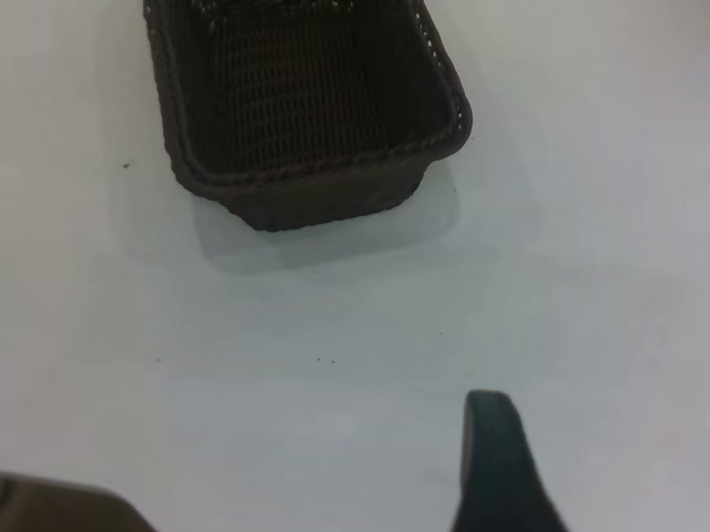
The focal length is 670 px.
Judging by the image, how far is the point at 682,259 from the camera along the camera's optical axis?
0.498 meters

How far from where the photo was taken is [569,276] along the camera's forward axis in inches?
19.23

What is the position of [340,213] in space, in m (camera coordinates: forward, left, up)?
(0.488, 0.006, 0.042)

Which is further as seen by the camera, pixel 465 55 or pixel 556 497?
pixel 465 55

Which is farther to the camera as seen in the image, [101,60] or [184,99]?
[101,60]

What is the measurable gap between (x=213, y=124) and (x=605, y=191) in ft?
1.007

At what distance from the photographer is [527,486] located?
9.3cm

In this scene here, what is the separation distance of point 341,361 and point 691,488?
0.752 feet

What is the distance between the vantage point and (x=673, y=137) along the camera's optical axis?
0.556m

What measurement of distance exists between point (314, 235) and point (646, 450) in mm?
264

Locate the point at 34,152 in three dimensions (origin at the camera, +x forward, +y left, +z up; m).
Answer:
(0.533, 0.245, 0.094)

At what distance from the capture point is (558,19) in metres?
0.623

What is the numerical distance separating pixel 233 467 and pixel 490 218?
258 mm

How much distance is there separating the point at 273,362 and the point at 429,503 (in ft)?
0.438

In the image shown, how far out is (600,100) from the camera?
57.4cm

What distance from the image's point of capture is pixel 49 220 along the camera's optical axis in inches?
19.76

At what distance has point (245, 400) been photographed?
0.437m

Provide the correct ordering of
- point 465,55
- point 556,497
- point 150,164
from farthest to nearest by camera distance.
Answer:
point 465,55, point 150,164, point 556,497

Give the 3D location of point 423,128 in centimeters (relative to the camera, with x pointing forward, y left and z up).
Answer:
(46.4, -5.1, 9.9)

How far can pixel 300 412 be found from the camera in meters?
0.434

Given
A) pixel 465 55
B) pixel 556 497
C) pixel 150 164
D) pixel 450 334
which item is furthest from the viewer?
pixel 465 55

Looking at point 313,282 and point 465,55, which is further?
point 465,55

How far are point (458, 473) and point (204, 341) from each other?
0.186 m
